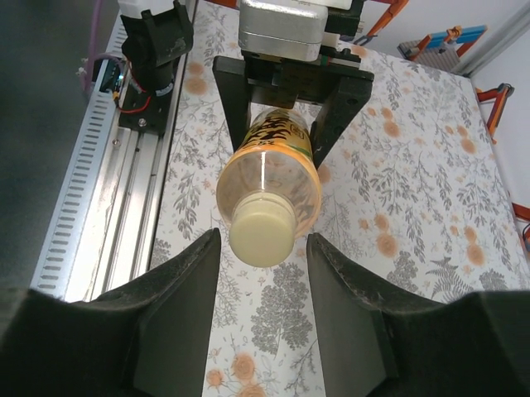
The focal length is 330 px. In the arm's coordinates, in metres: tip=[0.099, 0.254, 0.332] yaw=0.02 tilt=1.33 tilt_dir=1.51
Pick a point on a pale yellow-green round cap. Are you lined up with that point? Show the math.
Pale yellow-green round cap: at (262, 236)
Going straight down, the gripper lands at: (262, 239)
Gap right in the picture ~ -0.001 m
Gap up in the picture ~ -0.001 m
Picture right, in the arm's axes = (cos(yaw), sin(yaw)) = (cos(0.02), sin(0.02)) = (1.000, 0.020)
Picture up, in the arm's axes = (-sin(yaw), cos(yaw)) = (-0.020, 1.000)
Move = gap right * picture right + gap up * picture up = -0.001 * (1.000, 0.020) + (-0.001) * (-0.020, 1.000) = (-0.001, -0.001) m
Target = tip + move = (0.099, 0.254) + (-0.001, -0.001) = (0.098, 0.253) m
Length of the move = sqrt((-0.001)**2 + (-0.001)**2) = 0.001 m
Lined up (within 0.02 m)? 0.001 < 0.02, so yes
